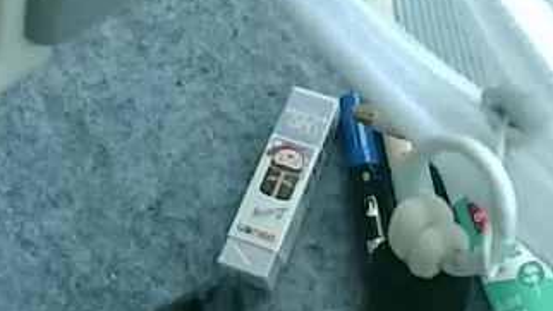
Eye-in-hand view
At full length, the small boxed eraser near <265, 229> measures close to 6.1 centimetres.
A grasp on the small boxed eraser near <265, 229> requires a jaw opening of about 1.8 centimetres.
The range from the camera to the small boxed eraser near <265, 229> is 22.1 centimetres.
